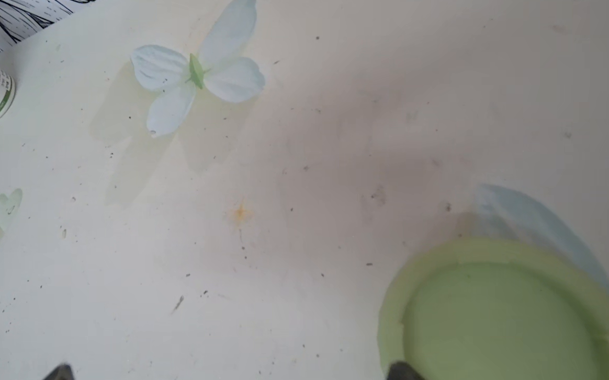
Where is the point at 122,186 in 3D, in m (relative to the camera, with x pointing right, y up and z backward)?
(-0.127, 0.002, -0.223)

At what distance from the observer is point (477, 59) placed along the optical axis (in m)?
0.192

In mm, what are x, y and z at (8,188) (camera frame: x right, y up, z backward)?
(-248, 1, -249)

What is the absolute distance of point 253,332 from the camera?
17.8 centimetres

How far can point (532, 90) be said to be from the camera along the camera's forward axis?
183mm

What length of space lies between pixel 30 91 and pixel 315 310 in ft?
1.009

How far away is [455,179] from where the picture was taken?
17.9 cm

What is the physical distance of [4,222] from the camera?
9.45 inches

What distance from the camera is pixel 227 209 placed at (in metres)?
0.200

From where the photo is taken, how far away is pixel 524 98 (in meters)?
0.183

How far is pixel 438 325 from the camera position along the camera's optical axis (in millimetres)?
157

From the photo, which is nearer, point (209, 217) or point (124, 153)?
point (209, 217)

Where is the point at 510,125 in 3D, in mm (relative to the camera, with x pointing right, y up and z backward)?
(89, 28, -181)

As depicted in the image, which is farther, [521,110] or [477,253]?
[521,110]

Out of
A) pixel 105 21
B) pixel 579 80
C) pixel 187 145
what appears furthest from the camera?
pixel 105 21

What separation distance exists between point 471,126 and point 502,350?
0.090m

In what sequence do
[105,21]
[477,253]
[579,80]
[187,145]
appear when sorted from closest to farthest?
1. [477,253]
2. [579,80]
3. [187,145]
4. [105,21]

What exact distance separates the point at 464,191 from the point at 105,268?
0.675 feet

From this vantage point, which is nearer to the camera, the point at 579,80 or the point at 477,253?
the point at 477,253

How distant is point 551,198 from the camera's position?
170 millimetres

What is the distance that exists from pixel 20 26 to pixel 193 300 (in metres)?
0.332

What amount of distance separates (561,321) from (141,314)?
0.192 metres

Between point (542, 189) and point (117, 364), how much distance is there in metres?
0.226
